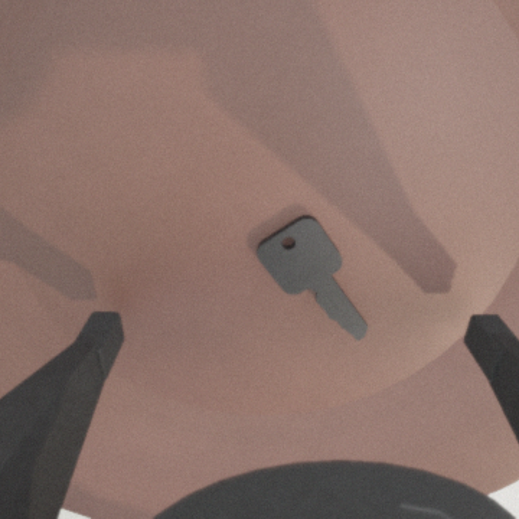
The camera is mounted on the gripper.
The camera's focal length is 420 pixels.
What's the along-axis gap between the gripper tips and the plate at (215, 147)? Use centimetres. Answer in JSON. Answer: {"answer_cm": 0.9}
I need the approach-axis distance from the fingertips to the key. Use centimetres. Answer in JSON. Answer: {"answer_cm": 0.6}
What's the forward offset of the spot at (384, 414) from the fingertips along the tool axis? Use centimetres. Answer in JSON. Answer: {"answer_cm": 0.7}
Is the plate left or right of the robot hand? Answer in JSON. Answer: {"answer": "left"}
